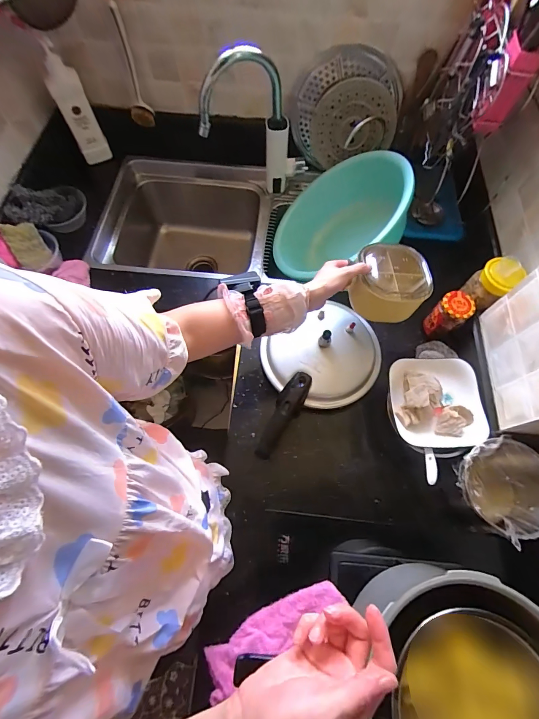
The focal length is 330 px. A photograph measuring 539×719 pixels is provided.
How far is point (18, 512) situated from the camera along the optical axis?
20.6 cm

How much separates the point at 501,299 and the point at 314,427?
43.9 centimetres

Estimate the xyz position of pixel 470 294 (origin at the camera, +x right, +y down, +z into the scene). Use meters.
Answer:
(0.427, -0.137, 0.696)

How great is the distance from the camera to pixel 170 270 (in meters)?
0.84

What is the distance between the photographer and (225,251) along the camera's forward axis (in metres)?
1.21

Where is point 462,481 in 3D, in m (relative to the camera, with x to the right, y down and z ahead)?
(0.340, 0.216, 0.580)

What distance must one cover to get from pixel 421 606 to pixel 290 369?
42.9 cm

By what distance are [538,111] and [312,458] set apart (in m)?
0.74

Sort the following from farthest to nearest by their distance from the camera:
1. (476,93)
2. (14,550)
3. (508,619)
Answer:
(476,93) → (508,619) → (14,550)

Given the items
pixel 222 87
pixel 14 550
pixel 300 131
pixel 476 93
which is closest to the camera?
pixel 14 550

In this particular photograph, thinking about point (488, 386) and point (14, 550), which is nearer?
point (14, 550)

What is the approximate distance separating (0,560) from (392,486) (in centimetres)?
63.2

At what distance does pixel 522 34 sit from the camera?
0.52 meters

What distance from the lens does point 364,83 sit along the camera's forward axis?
77.6 cm

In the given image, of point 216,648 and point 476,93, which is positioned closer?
point 216,648

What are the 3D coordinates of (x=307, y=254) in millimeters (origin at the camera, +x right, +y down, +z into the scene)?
(117, -326, 1017)

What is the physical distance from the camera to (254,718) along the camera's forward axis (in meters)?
0.25

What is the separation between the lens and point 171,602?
1.266ft

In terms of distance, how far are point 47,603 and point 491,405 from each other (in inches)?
27.36

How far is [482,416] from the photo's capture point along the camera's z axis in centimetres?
61.9

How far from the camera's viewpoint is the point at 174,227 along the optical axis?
114.6cm

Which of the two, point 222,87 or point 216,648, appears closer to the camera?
point 216,648

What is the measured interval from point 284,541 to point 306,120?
3.292ft
